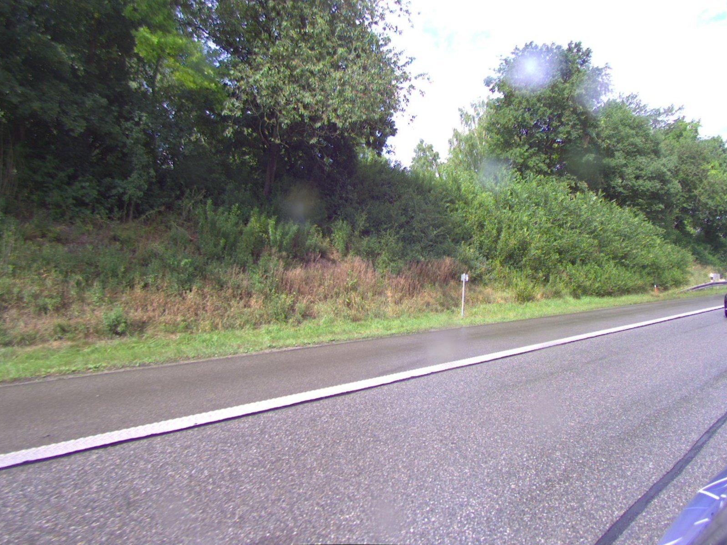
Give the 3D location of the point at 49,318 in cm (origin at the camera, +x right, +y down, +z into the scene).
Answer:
(-633, 89, 893)

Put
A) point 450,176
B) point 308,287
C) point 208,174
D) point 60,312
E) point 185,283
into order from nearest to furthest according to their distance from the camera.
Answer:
point 60,312
point 185,283
point 308,287
point 208,174
point 450,176

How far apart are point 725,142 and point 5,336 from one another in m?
67.1

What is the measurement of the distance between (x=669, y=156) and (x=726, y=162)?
58.4 feet

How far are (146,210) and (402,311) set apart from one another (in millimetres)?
8304

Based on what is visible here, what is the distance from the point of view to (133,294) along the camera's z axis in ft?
33.7

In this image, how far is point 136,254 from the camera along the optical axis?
1137cm

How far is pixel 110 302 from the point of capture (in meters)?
9.92

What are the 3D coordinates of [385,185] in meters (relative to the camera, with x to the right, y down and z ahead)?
(1.00, -3.98, 21.24)

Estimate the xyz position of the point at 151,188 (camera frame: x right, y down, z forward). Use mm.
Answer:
(-6753, -2568, 14126)

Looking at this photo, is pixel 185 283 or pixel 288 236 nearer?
pixel 185 283

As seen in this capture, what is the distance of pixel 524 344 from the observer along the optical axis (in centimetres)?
882

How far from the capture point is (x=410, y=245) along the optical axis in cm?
1849

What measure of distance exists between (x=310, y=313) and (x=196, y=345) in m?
4.84

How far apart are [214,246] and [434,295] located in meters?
8.07

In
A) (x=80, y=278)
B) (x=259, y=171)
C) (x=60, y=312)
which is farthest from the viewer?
(x=259, y=171)

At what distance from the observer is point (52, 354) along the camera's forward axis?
316 inches

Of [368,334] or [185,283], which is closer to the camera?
[368,334]

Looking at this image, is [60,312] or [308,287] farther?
[308,287]

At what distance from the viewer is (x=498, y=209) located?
70.9 ft

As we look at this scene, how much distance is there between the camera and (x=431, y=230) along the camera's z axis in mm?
19576

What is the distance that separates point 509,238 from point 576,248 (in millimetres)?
6221

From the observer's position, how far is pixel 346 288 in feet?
47.8
